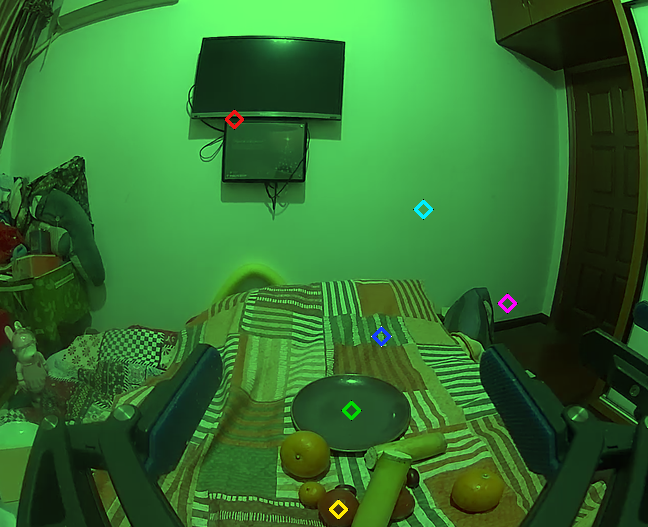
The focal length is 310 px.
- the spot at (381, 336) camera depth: 73 cm
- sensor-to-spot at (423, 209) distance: 164 cm
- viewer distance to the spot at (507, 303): 192 cm
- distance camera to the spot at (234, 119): 131 cm
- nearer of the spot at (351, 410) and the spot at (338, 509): The spot at (338, 509)
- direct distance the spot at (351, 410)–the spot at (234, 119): 132 cm
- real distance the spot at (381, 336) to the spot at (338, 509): 50 cm
